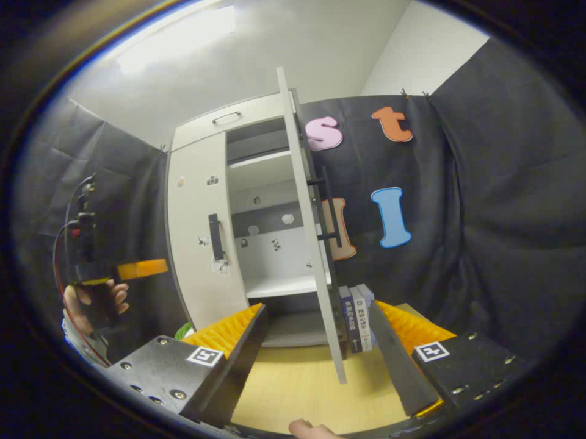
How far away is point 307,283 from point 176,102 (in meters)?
2.56

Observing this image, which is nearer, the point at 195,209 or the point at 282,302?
the point at 195,209

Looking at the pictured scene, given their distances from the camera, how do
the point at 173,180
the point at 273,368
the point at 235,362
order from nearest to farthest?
the point at 235,362 → the point at 273,368 → the point at 173,180

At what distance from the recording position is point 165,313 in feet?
3.14

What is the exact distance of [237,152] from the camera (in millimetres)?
793

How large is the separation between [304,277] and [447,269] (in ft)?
2.50

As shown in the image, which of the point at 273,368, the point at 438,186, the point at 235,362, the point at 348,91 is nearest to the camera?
the point at 235,362

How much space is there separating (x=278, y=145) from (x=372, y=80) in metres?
1.92

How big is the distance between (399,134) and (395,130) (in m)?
0.03

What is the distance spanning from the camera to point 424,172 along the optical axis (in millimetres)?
781

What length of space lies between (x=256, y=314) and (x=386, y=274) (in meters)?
0.89

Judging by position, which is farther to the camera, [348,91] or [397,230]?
[348,91]

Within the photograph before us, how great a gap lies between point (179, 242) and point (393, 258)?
2.996 ft

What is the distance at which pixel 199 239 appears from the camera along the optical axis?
1.865 feet

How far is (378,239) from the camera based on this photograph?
846 mm

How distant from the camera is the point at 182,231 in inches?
22.92

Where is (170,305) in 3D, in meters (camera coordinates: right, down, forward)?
(-0.825, 0.619, 0.974)

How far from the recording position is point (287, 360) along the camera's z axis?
53.5cm

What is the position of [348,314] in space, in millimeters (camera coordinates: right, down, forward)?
(170, 349, 540)

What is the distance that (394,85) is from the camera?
3.841 ft

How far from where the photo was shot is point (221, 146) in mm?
596

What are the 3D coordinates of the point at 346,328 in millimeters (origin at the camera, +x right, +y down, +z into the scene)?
(166, 412, 534)

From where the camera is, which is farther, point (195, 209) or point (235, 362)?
point (195, 209)
